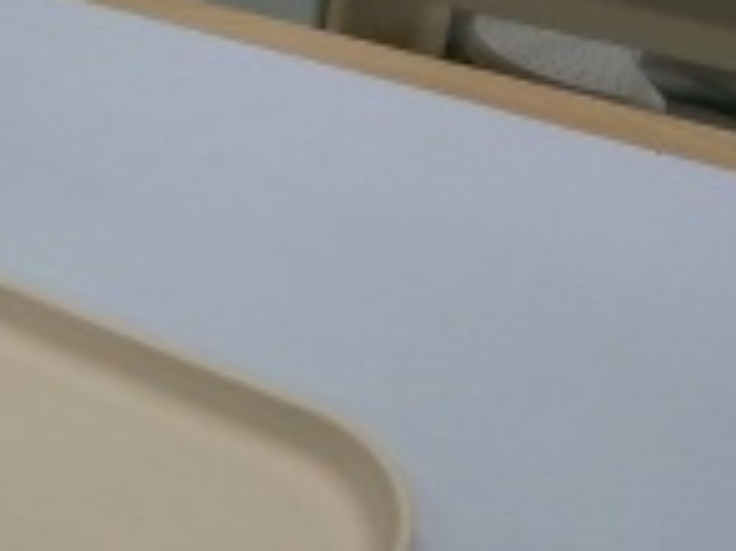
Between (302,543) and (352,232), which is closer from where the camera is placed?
(302,543)

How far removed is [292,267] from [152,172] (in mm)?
72

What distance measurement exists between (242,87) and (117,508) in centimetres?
23.8

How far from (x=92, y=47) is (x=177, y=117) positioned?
80 mm

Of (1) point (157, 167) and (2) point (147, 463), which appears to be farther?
(1) point (157, 167)

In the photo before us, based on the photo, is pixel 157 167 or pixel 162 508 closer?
pixel 162 508

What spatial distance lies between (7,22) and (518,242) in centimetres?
25.6

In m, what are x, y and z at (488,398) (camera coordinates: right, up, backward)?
(0.029, -0.030, -0.281)

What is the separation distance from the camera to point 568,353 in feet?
0.998

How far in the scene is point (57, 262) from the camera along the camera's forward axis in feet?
1.001

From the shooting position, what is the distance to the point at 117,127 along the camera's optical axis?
1.272ft

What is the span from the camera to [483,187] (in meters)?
0.382

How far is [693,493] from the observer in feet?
0.861

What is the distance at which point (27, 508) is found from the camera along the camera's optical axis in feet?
0.731

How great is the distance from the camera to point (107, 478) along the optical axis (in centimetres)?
23.4

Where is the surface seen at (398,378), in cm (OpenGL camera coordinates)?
(0.7, -2.6, -28.3)

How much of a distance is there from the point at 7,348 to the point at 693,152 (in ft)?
1.033

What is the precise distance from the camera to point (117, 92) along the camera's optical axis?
0.414 meters

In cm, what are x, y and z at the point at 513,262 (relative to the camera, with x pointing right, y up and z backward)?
(4.3, 0.4, -34.0)

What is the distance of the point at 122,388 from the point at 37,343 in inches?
1.05

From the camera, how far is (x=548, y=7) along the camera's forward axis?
143.3cm
